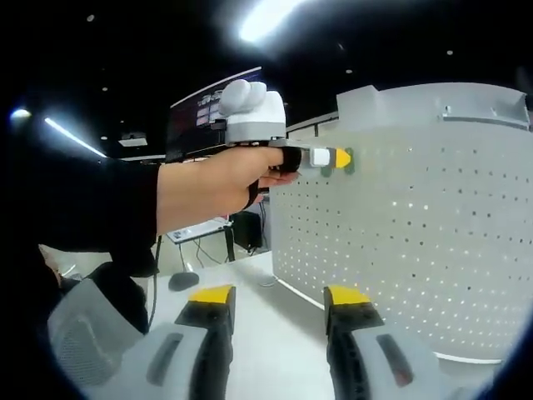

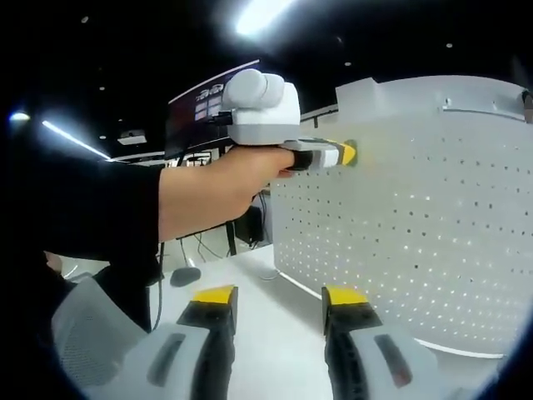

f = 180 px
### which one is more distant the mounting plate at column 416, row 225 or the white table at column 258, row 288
The white table, by depth.

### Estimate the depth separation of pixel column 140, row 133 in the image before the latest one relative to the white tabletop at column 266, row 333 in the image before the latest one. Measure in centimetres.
Approximately 344 cm.

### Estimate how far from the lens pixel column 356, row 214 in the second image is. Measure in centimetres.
27 cm.

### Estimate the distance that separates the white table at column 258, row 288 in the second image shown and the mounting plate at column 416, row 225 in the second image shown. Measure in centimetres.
Estimated: 39 cm.

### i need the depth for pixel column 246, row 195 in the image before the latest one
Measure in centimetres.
Approximately 19 cm.

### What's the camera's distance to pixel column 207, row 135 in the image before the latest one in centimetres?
Estimated at 68 cm.

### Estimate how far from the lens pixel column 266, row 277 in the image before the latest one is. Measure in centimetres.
50 cm, roughly.

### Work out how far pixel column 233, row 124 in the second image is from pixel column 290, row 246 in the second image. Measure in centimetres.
About 34 cm.

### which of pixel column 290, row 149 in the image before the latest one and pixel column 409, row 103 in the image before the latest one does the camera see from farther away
The more distant is pixel column 409, row 103 in the image before the latest one.

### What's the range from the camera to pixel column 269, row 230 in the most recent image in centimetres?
About 253 cm.

